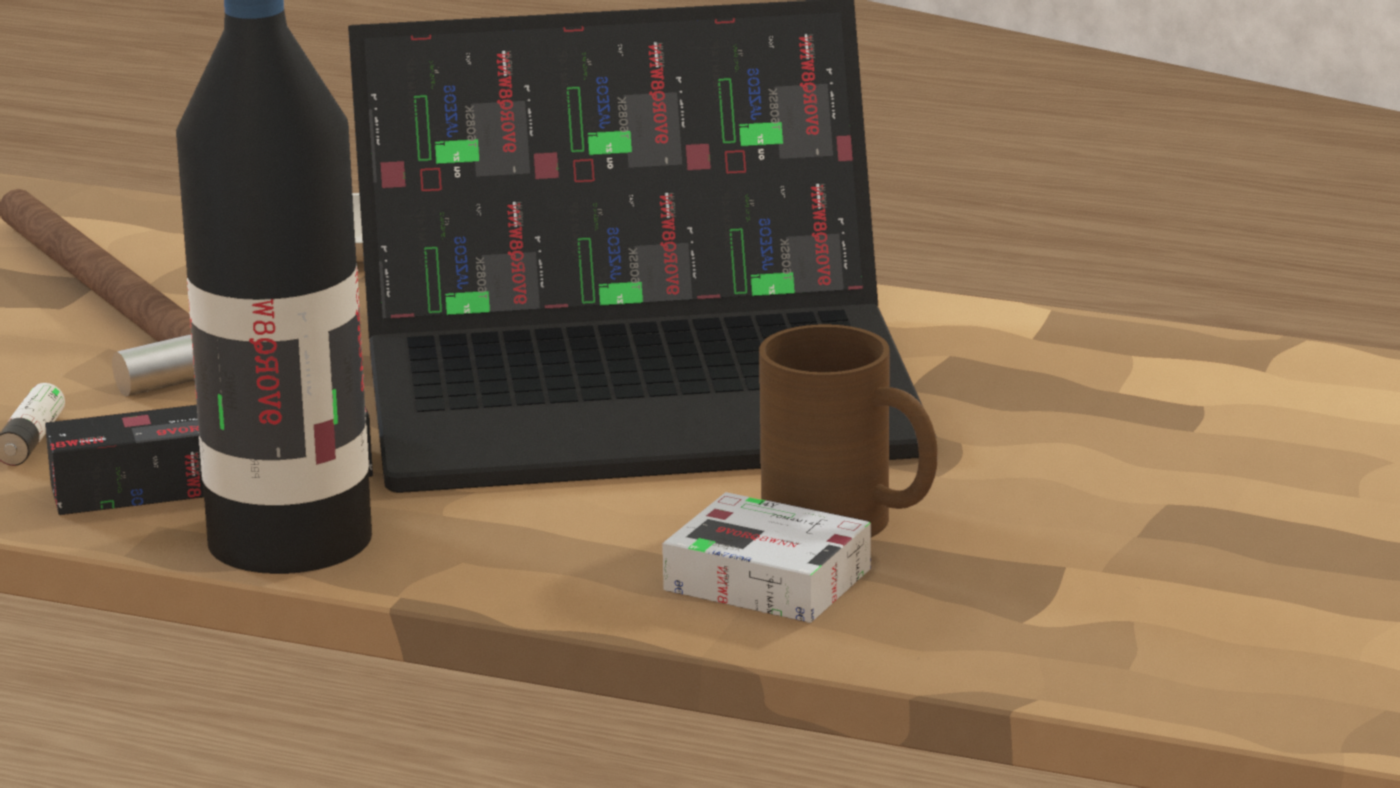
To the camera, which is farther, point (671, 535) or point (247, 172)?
point (671, 535)

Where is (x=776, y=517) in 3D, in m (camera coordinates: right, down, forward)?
(0.040, 0.064, 1.965)

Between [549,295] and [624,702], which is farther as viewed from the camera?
[624,702]

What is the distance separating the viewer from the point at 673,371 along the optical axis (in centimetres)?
218.8

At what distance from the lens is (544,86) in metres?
2.273

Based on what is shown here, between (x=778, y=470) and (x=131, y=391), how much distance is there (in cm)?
42.4

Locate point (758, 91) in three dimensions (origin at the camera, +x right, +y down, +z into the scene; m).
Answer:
(0.035, -0.183, 2.285)

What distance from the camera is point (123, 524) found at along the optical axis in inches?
80.22

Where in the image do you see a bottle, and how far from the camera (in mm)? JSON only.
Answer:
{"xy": [273, 303], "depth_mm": 1918}

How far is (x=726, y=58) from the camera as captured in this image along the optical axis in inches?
89.98

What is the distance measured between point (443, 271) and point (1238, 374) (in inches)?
18.70

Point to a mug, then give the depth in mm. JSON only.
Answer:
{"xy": [835, 424], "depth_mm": 1970}

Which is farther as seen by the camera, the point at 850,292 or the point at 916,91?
the point at 916,91

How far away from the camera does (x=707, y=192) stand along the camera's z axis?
2.276 meters

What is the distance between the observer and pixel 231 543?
6.498 feet

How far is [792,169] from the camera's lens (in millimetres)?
2282

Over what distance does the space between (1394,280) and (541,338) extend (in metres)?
2.364

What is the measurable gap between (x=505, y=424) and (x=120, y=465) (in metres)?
0.220

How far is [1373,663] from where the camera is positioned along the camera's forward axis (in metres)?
1.863
